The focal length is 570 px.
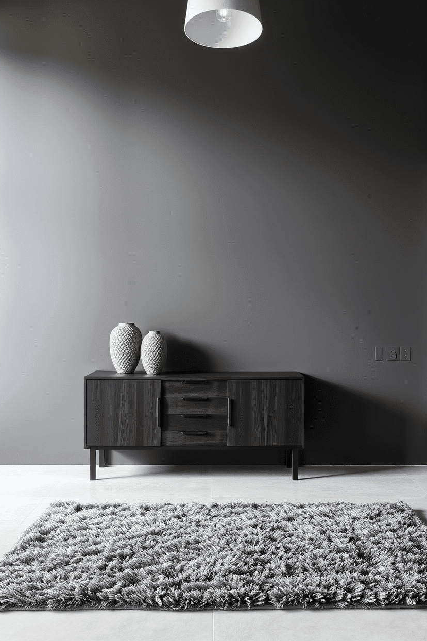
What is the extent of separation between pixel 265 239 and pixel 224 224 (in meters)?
0.28

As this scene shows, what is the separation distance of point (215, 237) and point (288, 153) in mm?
726

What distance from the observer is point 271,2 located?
3797mm

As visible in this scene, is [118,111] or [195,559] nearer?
[195,559]

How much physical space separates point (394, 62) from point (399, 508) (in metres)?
2.83

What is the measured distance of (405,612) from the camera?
5.96 feet

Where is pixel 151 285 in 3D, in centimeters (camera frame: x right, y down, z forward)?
(-41, -23, 377)

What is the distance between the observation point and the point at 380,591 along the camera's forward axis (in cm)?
189

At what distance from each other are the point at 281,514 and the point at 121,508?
77cm

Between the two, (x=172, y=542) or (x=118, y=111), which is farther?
(x=118, y=111)

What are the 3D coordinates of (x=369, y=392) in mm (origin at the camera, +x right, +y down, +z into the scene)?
(1030, 478, 3754)

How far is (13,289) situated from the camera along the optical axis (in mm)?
3761

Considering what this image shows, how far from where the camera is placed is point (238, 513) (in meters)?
2.67

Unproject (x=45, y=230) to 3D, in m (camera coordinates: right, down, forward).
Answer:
(-1.10, -0.59, 3.76)

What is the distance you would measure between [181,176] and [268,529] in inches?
91.6

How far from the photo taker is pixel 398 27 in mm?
3808

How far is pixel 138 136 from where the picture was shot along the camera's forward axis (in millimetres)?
3783

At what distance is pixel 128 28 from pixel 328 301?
2.22 metres

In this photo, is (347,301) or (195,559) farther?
(347,301)

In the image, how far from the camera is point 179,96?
3.79 m

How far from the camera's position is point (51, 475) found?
3.48m
